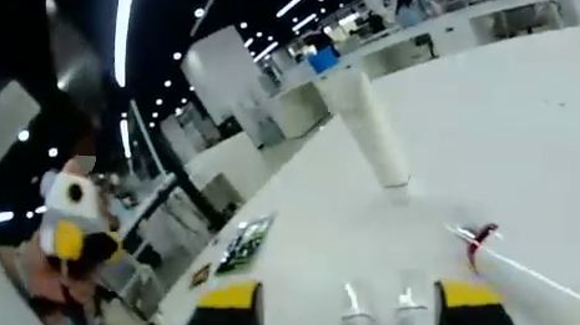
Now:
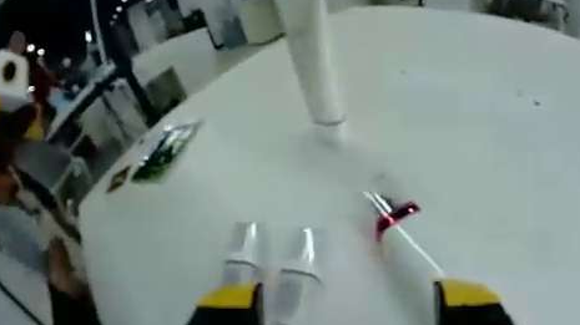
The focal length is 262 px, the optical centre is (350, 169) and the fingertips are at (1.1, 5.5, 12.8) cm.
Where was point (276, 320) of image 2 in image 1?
out of view
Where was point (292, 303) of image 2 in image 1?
out of view
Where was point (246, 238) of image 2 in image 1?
[349, 295]
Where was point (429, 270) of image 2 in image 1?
[530, 279]
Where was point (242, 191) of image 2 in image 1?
[335, 260]
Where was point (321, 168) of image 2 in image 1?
[399, 223]
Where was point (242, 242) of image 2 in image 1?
[350, 299]
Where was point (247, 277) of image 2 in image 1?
out of view
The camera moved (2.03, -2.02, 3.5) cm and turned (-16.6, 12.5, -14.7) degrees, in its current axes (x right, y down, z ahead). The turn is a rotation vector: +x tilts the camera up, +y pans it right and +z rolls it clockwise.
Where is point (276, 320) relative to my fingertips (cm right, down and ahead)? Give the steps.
Same point in image 1: out of view, so can't triangulate
Estimated depth ~ 15.7 cm
Right of the camera ~ -5.2 cm
Down from the camera ~ 10.7 cm
From the fingertips = (right, down, depth) - fingertips = (-5.2, 10.7, 15.7) - (1.1, 5.5, 12.8) = (-6.3, 5.2, 2.9) cm
Is that point where the fingertips would close? no
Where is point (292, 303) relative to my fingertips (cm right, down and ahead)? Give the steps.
Same point in image 1: out of view, so can't triangulate
Estimated depth ~ 16.5 cm
Right of the camera ~ -4.1 cm
Down from the camera ~ 9.5 cm
From the fingertips = (right, down, depth) - fingertips = (-4.1, 9.5, 16.5) - (1.1, 5.5, 12.8) = (-5.2, 4.0, 3.7) cm
Is that point where the fingertips would close? no
